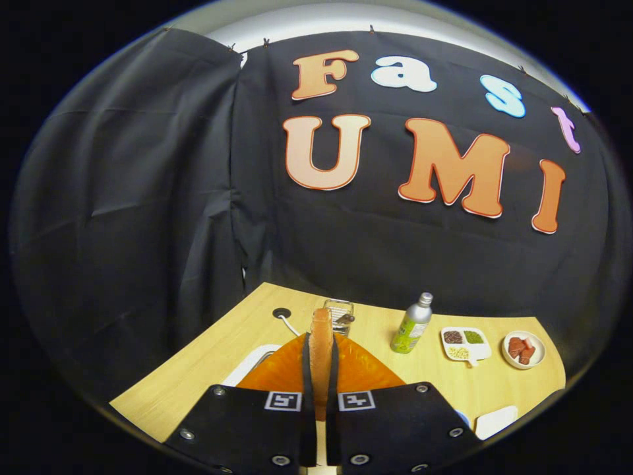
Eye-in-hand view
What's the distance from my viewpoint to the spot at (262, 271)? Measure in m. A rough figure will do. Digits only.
0.97
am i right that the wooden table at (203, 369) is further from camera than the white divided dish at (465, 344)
no
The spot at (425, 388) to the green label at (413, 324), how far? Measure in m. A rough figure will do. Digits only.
0.40
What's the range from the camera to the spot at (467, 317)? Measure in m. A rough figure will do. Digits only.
0.55
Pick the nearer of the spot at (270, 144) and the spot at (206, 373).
spot at (206, 373)
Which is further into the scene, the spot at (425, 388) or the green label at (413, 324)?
green label at (413, 324)
